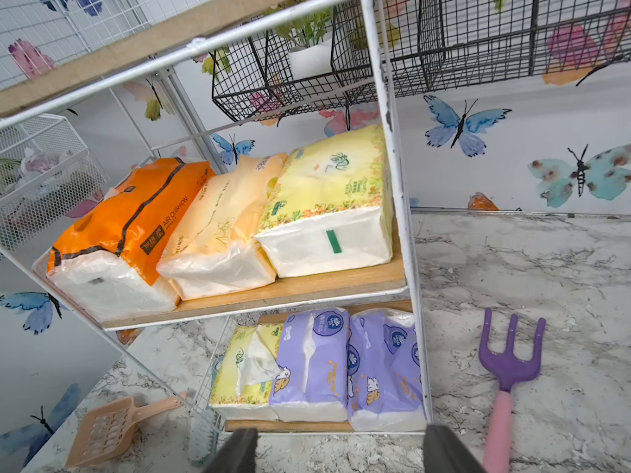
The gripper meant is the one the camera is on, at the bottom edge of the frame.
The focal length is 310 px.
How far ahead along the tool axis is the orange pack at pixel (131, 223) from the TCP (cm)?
Approx. 17.6 cm
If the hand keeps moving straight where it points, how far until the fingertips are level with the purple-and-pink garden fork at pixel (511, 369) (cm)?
Approx. 24.1 cm
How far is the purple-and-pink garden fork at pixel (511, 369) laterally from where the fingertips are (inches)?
8.8 in right
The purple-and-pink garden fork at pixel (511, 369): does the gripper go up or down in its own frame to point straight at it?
Down
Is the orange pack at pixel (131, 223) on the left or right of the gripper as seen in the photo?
Left
